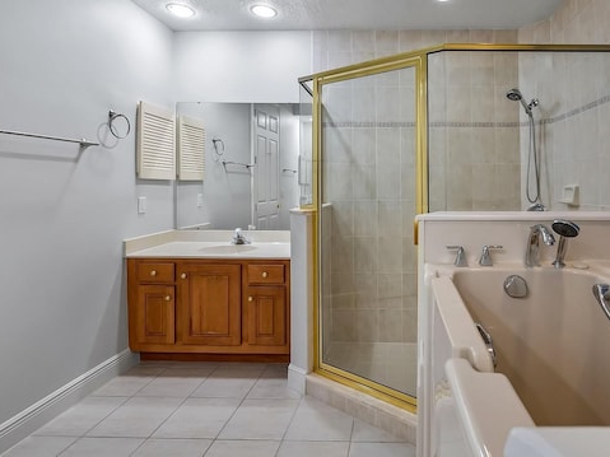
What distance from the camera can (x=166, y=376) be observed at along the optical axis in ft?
10.1

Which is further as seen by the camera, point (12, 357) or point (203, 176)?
point (203, 176)

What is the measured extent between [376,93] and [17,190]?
1864mm

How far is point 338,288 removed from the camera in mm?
2860

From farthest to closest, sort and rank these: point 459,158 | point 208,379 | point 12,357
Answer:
1. point 208,379
2. point 459,158
3. point 12,357

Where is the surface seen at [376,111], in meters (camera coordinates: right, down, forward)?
(0.40, -0.66, 2.75)

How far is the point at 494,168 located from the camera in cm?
262

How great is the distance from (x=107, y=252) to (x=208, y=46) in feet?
5.94

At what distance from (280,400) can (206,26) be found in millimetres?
2702

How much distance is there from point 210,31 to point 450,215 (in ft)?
8.69

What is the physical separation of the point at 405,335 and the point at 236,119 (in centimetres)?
208

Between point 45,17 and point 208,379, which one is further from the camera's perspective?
point 208,379

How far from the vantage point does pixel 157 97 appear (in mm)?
3548

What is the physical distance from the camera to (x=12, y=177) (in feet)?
6.92

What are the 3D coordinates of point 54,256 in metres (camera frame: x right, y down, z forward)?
(-1.27, 0.14, 2.41)

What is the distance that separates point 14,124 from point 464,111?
85.8 inches

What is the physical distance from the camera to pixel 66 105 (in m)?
2.51

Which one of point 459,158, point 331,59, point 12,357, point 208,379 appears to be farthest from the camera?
point 331,59

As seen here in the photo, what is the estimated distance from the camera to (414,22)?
11.6 feet

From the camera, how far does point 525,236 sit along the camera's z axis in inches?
74.5

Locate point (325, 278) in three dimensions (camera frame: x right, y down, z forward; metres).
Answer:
(0.12, 0.29, 2.84)

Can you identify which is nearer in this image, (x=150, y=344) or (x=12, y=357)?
(x=12, y=357)

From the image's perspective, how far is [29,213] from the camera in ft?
7.28
